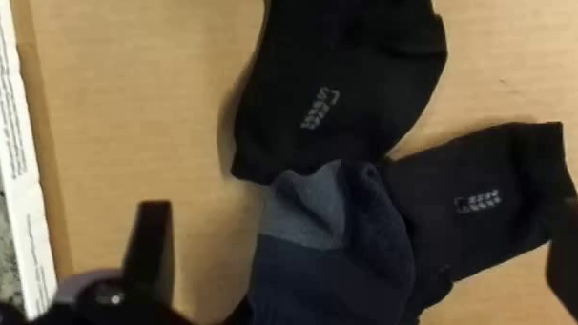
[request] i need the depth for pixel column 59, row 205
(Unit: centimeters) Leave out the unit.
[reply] 36.7
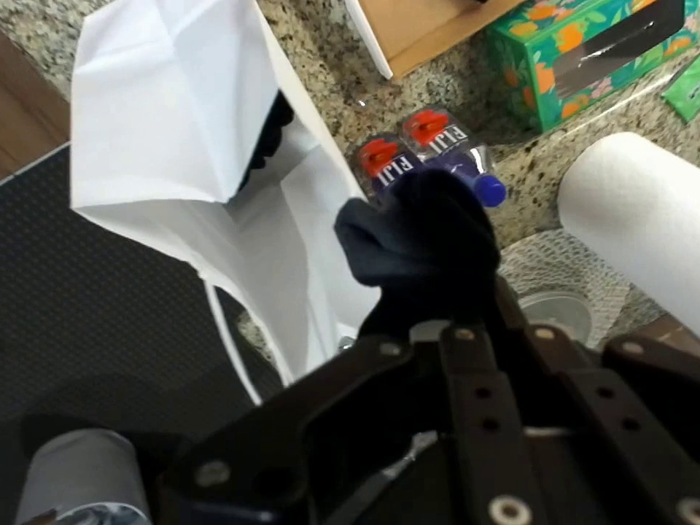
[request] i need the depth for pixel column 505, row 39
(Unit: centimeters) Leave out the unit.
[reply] 59.7
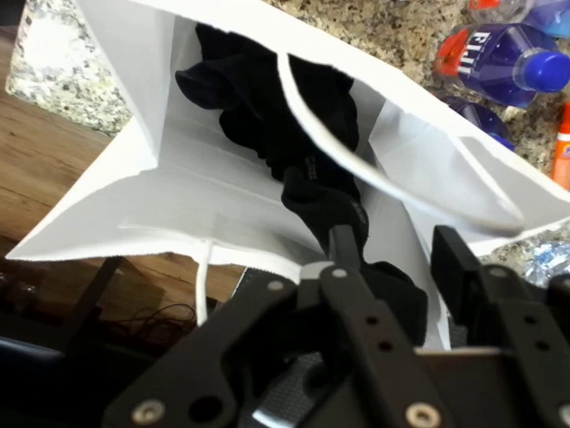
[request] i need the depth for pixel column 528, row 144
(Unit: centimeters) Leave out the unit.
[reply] 40.7
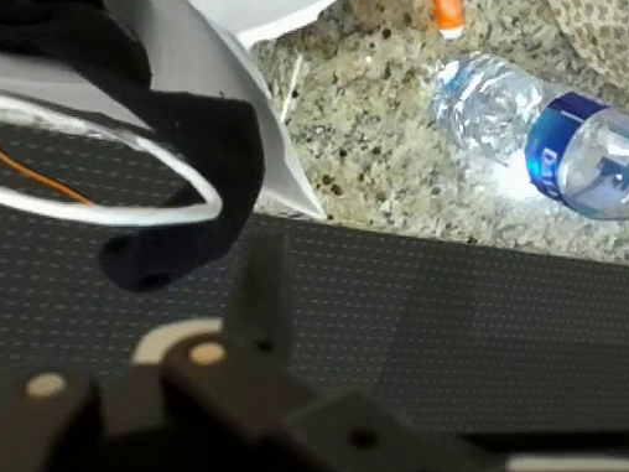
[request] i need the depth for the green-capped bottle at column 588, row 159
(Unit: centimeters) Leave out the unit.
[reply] 48.7
